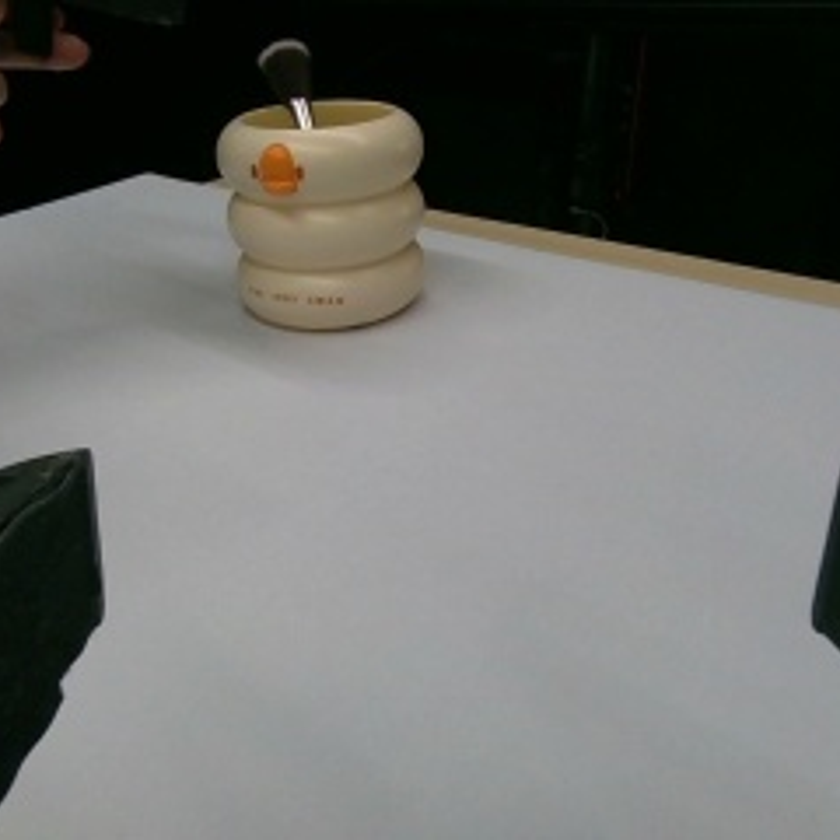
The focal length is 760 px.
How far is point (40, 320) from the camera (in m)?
0.432
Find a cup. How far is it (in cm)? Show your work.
Position in the image: (327, 204)
Edges: (228, 219), (424, 209)
Span in pixels = √((424 − 228)² + (219 − 209)²) = 196 px
Actual span ≈ 9.8 cm
Distance from the camera = focal length × actual span ÷ span in pixels = 760 × 9.8 ÷ 196 = 38.0 cm
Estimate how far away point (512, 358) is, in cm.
35.8
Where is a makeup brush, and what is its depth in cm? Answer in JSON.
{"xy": [285, 54], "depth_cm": 39.2}
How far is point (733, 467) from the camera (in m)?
0.276
